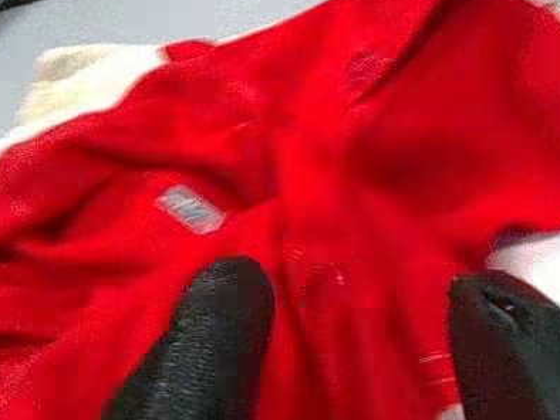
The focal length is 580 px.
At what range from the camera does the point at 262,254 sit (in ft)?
0.516

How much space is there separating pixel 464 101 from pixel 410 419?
0.099 m

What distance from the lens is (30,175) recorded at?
0.627 ft

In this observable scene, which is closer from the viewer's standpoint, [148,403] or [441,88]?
[148,403]

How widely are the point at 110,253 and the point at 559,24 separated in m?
0.150

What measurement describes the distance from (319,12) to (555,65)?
8.9 centimetres

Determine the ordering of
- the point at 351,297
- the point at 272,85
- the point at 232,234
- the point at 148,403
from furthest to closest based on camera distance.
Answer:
the point at 272,85
the point at 232,234
the point at 351,297
the point at 148,403

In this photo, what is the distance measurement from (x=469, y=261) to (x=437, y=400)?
4.7 centimetres

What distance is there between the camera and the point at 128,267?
0.554 feet

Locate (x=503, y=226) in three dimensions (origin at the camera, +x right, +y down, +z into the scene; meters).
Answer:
(0.063, 0.005, 0.160)

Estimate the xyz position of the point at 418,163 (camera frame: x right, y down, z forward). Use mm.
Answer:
(41, -13, 170)

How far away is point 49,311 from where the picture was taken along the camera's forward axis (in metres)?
0.163

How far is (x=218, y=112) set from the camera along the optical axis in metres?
0.211

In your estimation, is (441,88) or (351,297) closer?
(351,297)

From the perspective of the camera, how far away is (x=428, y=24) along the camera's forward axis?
18.2 centimetres

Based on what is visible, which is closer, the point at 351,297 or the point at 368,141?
the point at 351,297

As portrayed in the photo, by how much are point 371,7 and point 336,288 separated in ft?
0.350

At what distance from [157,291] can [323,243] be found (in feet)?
0.152

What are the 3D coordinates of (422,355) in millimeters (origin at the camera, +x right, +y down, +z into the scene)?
(33, 34, 130)

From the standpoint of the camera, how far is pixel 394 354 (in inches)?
5.13

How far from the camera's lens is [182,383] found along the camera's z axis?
6.6 centimetres

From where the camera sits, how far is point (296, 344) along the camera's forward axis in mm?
137

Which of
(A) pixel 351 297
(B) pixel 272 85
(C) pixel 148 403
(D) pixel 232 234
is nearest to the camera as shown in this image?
(C) pixel 148 403
